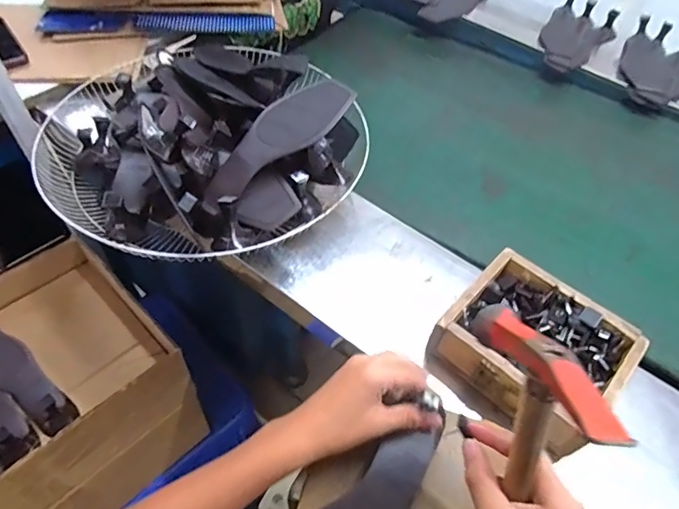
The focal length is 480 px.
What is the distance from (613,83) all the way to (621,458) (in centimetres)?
72.4

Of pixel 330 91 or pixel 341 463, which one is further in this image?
pixel 330 91

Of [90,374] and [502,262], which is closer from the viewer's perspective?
[502,262]

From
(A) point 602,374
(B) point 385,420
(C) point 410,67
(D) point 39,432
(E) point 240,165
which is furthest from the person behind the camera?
(C) point 410,67

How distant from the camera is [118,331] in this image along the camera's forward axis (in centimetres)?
78.8

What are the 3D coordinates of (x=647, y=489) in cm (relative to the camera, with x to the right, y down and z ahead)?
(31.7, 24.2, 49.4)

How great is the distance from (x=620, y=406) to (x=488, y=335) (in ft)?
0.960

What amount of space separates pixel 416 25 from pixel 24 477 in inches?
44.34

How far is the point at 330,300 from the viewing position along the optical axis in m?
0.600

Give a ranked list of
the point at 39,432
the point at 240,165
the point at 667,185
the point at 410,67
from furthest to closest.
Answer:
the point at 410,67, the point at 667,185, the point at 39,432, the point at 240,165

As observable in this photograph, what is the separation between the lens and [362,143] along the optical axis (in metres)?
0.662

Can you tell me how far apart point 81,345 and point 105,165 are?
334mm

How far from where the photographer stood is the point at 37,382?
70.4 cm

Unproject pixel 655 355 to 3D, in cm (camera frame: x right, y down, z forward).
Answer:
(39.3, 12.6, 59.8)

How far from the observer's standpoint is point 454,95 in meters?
0.909

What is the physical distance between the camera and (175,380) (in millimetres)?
740

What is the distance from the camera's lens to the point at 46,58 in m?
0.841

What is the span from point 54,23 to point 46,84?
157mm

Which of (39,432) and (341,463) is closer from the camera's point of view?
(341,463)

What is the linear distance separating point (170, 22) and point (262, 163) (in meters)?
0.529

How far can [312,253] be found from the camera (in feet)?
2.070

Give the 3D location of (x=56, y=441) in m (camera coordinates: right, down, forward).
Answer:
(-0.372, 0.246, 0.631)

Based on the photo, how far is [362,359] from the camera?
1.420ft
